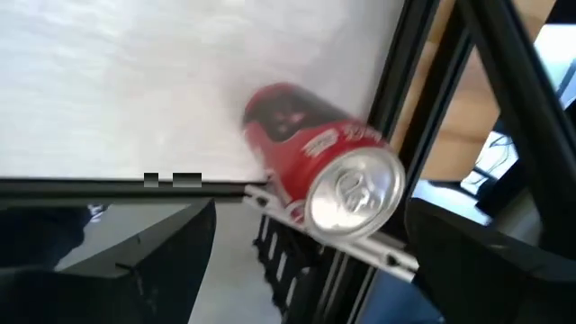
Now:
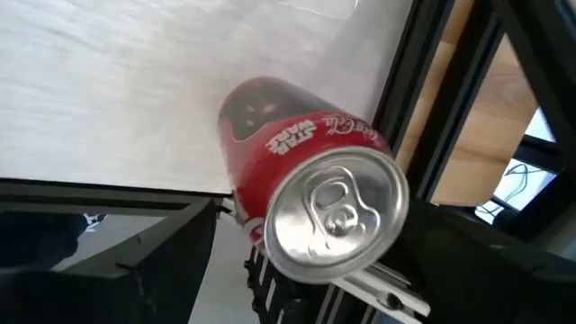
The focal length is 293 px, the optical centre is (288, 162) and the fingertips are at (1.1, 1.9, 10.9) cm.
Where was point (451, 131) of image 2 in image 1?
[434, 123]
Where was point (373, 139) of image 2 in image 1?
[377, 141]
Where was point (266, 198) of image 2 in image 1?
[306, 188]
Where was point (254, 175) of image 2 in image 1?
[295, 170]
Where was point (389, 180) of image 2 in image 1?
[390, 171]
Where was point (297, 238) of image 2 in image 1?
[326, 213]
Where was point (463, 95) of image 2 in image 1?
[443, 90]
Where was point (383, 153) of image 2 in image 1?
[386, 151]
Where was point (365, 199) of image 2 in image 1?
[373, 185]
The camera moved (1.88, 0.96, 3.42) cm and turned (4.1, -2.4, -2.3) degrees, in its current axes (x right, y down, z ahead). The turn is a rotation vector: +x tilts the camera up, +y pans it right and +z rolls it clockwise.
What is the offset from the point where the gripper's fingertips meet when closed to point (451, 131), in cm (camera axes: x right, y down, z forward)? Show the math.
Same point in image 1: (434, 123)
Lens distortion: small, but the shift is too small to rely on once the turn is undone
Estimated depth ≈ 24.5 cm
Right of the camera ≈ 13.8 cm
Down from the camera ≈ -2.6 cm
From the fingertips = (right, down, depth) - fingertips = (13.8, -2.6, 24.5) - (1.1, 1.9, 10.9) = (12.7, -4.5, 13.6) cm
Between the fingers? no
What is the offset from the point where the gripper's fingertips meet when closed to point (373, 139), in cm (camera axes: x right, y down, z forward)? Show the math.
Same point in image 1: (377, 141)
Lens distortion: small
Without the rotation = (377, 141) rotated by (-4.1, 2.4, 2.3) degrees = (391, 166)
Disparity in y = 166 - 139 = 27 px
Pixels from centre = 166 - 162 = 4 px
Depth = (focal length × move down - pixels from centre × move ahead) / disparity = (293 × 0.96 - 4 × 3.42) / 27 = (281.28 - 13.68) / 27 = 267.6 / 27 = 9.9 cm
Right of the camera = (x - centre x) × depth / focal length = (373 - 288) × 9.9 / 293 = 2.9 cm
Down from the camera = (y - centre y) × depth / focal length = (139 - 162) × 9.9 / 293 = -0.8 cm
From the fingertips = (right, down, depth) - fingertips = (2.9, -0.8, 9.9) - (1.1, 1.9, 10.9) = (1.8, -2.7, -1.0) cm
Between the fingers? no
